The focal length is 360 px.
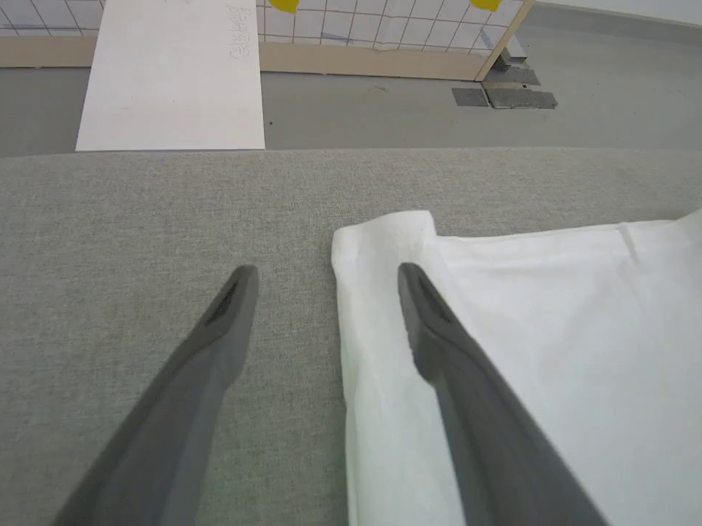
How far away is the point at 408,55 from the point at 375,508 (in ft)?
2.48

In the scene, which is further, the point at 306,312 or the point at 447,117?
the point at 447,117

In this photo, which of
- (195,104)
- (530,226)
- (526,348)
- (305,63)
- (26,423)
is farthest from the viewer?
(305,63)

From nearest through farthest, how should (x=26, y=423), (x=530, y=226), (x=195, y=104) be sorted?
1. (x=26, y=423)
2. (x=530, y=226)
3. (x=195, y=104)

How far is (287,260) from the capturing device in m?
0.17

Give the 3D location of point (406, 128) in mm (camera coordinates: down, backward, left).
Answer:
(-263, -701, -106)

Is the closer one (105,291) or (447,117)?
(105,291)

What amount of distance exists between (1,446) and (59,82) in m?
0.71

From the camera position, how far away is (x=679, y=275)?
204mm

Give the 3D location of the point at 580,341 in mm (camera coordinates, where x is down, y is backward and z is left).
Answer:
(36, -174, -105)

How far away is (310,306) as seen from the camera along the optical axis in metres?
0.16

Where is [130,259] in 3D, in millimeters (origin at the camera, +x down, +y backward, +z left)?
(-2, -152, 98)

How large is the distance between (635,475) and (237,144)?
0.45m

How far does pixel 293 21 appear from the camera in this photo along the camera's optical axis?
58.3 centimetres

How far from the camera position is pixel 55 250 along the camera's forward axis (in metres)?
0.15

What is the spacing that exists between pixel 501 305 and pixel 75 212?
0.20 meters

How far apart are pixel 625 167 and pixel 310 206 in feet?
0.73

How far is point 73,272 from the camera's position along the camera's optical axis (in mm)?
144

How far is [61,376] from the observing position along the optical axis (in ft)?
0.42

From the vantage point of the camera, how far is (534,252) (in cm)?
18.9

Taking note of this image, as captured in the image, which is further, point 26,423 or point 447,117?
point 447,117

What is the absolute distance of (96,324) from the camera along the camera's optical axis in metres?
0.14

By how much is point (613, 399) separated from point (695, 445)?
4.6cm
